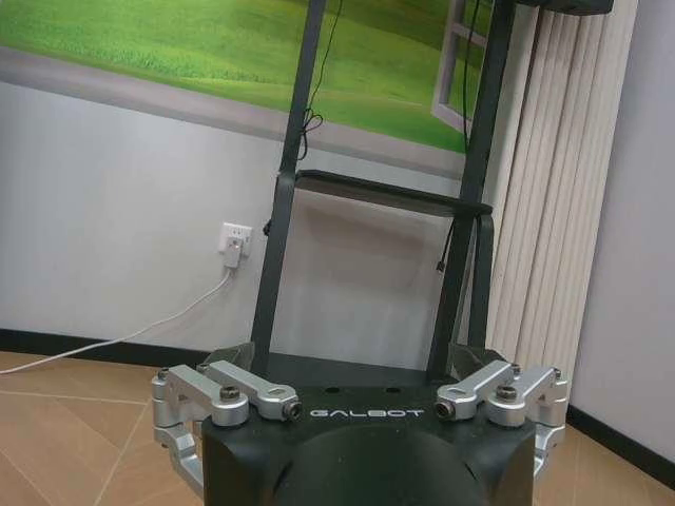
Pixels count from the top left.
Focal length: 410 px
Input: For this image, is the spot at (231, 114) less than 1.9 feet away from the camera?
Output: no
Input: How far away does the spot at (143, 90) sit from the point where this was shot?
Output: 3.6 feet
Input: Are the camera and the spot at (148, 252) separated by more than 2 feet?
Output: yes
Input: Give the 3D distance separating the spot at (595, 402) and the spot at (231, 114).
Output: 4.4 feet
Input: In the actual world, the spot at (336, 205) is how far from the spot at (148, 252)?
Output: 1.8 feet
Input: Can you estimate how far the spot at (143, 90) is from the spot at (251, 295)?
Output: 2.1 feet
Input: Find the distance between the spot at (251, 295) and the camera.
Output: 3.9 feet
